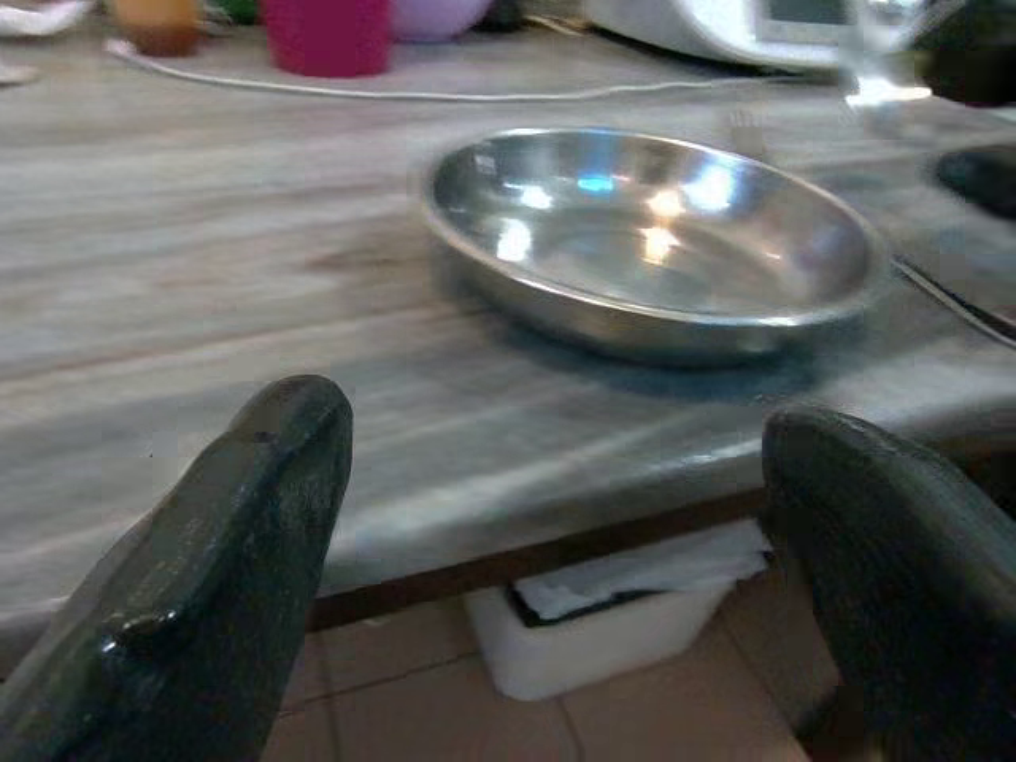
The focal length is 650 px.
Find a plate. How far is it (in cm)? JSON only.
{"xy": [651, 223], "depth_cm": 26.3}
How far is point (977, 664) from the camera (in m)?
0.058
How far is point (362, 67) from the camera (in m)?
0.438
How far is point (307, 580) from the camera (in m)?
0.083
